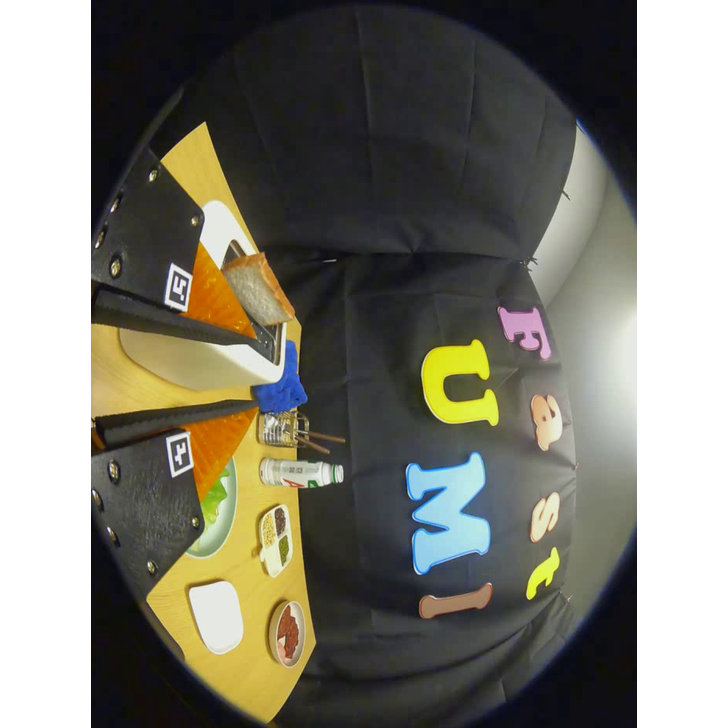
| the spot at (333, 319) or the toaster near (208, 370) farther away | The spot at (333, 319). |
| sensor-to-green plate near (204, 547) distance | 21 cm. |
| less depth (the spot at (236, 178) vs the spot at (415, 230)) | The spot at (236, 178). |
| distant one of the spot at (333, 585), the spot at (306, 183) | The spot at (306, 183). |
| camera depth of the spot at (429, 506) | 66 cm. |
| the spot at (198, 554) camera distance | 18 cm. |
